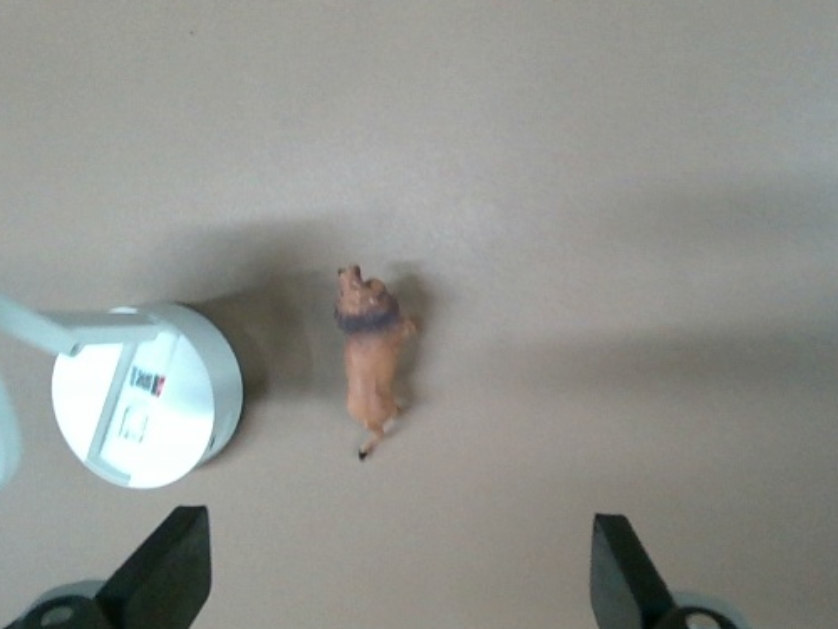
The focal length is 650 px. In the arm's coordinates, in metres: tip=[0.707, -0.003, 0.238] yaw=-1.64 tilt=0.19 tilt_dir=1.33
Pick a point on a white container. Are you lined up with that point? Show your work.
White container: pixel (144, 395)
Spot straight below the gripper: (499, 383)
Error right in the image ≈ -0.229 m
Error up in the image ≈ -0.006 m
Image right, in the arm's axes = (cos(yaw), sin(yaw)) = (cos(-1.64), sin(-1.64)) = (-0.069, -0.998)
Image up, in the arm's axes = (-sin(yaw), cos(yaw)) = (0.998, -0.069)
Move = error right * image right + error up * image up = -0.229 * (-0.069, -0.998) + (-0.006) * (0.998, -0.069) = (0.010, 0.229) m
Goal = tip + move = (0.707, -0.003) + (0.010, 0.229) = (0.717, 0.226) m
Distance to move = sqrt(0.010^2 + 0.229^2) = 0.229 m
Lined up (within 0.02 m)? 0.229 >= 0.02, so no
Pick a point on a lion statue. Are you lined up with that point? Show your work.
Lion statue: pixel (369, 359)
Spot straight below the gripper: (499, 383)
Error right in the image ≈ -0.065 m
Error up in the image ≈ 0.024 m
Image right, in the arm's axes = (cos(yaw), sin(yaw)) = (cos(-1.64), sin(-1.64)) = (-0.069, -0.998)
Image up, in the arm's axes = (-sin(yaw), cos(yaw)) = (0.998, -0.069)
Move = error right * image right + error up * image up = -0.065 * (-0.069, -0.998) + 0.024 * (0.998, -0.069) = (0.028, 0.063) m
Goal = tip + move = (0.707, -0.003) + (0.028, 0.063) = (0.735, 0.060) m
Distance to move = sqrt(0.028^2 + 0.063^2) = 0.069 m
Lined up (within 0.02 m)? 0.069 >= 0.02, so no
